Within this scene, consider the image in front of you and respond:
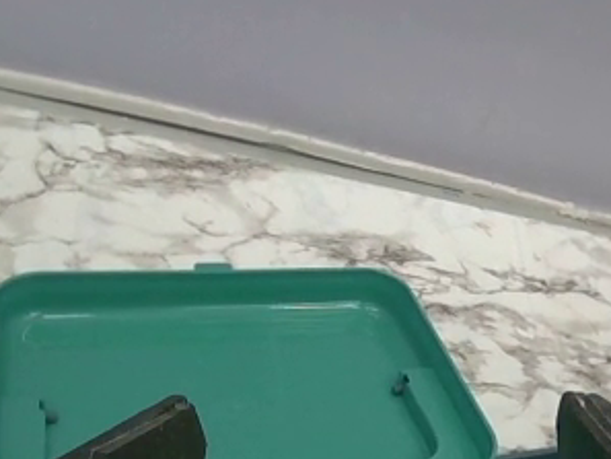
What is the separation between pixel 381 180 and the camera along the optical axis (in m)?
0.67

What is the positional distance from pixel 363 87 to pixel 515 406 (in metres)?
0.27

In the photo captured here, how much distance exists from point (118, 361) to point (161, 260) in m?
0.16

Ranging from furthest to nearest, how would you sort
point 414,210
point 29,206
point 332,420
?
point 414,210 → point 29,206 → point 332,420

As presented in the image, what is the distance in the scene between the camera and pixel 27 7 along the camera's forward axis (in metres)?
0.62

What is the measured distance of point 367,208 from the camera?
633mm

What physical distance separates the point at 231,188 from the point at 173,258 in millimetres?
85

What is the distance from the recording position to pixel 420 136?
67.1 cm

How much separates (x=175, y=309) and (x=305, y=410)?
89 millimetres

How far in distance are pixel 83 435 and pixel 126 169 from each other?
0.28 metres

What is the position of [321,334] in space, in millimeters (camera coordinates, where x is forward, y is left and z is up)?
(439, -9, -57)

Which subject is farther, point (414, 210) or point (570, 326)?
point (414, 210)

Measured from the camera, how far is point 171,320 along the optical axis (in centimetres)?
42.4

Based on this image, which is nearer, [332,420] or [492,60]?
[332,420]

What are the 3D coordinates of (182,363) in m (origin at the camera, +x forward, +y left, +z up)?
(0.402, 0.060, -0.066)

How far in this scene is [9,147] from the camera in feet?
1.94

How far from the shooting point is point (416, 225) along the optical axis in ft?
2.08

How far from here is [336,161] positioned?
66.8 cm

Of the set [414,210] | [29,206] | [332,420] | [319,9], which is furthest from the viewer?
[414,210]

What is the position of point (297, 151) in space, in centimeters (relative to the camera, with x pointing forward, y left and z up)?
(66.5, 0.5, 6.2)

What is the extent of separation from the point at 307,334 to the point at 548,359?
0.717 ft

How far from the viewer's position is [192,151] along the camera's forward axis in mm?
633
